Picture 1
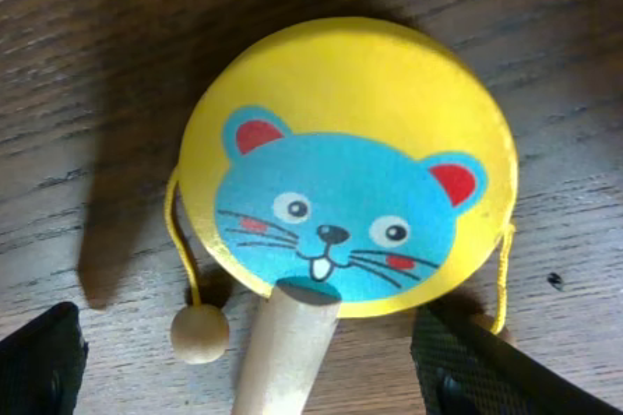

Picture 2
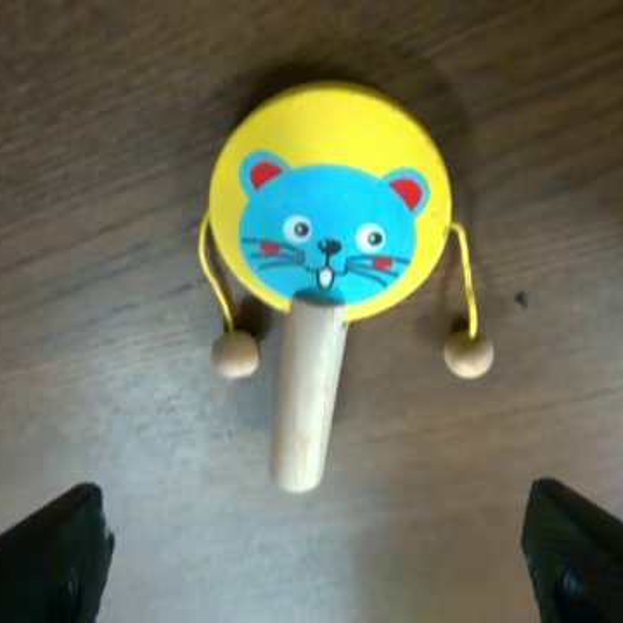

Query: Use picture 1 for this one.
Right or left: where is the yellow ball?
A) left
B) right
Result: A
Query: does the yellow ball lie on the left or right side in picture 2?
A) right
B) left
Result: A
